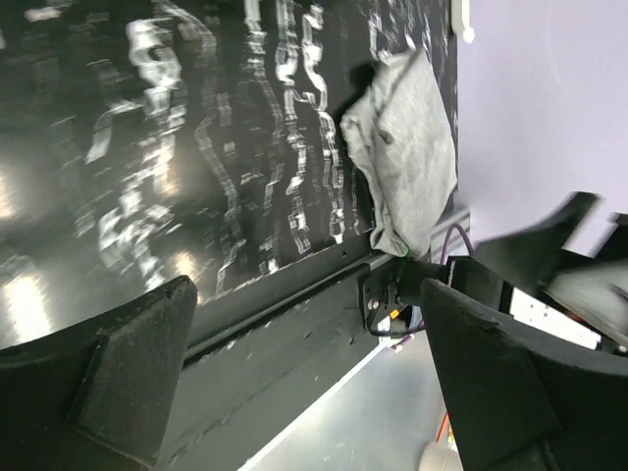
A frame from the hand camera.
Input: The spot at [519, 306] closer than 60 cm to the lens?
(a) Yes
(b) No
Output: a
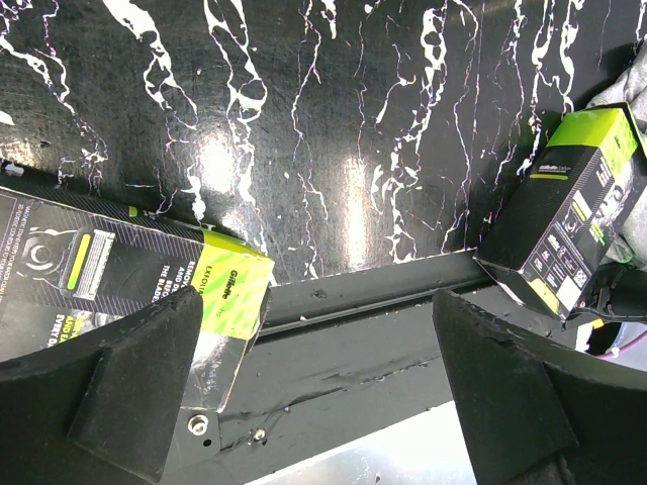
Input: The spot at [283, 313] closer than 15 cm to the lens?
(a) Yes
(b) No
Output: b
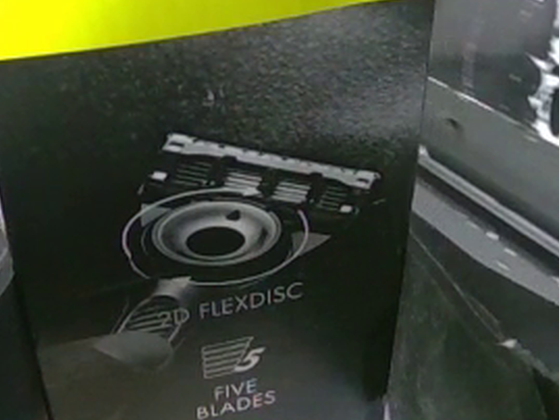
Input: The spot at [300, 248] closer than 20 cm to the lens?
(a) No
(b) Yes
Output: b
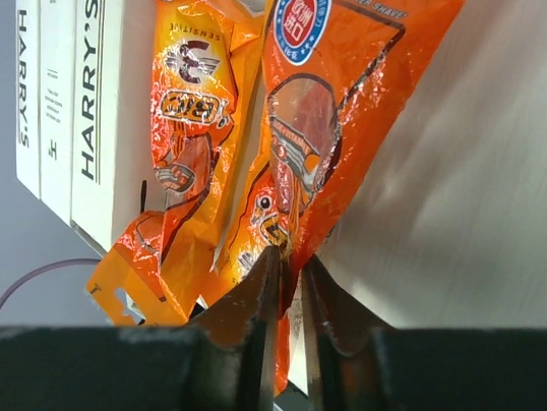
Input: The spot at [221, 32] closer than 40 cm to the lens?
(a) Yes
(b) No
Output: a
